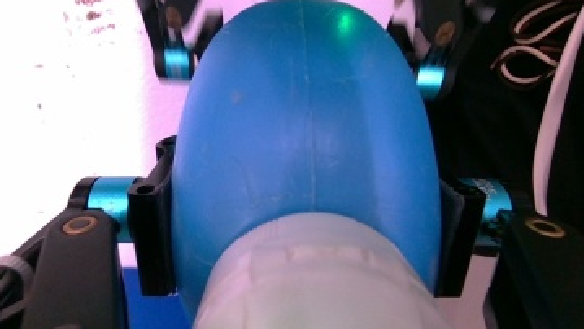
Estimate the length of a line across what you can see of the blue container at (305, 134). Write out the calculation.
True size ≈ 5.9 cm
Opposite edges: (175, 164), (430, 136)
Size in pixels = √((430 - 175)² + (164 - 136)²) = 257 px
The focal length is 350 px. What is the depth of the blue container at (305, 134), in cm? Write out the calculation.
Distance from the camera = focal length · true size / size in pixels = 350 · 5.9 / 257 = 8.0 cm
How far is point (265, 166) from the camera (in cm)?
7.3
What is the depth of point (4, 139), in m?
0.290
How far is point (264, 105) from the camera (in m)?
0.077
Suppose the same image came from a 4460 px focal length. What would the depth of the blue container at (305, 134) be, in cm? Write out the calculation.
Distance from the camera = focal length · true size / size in pixels = 4460 · 5.9 / 257 = 102.4 cm
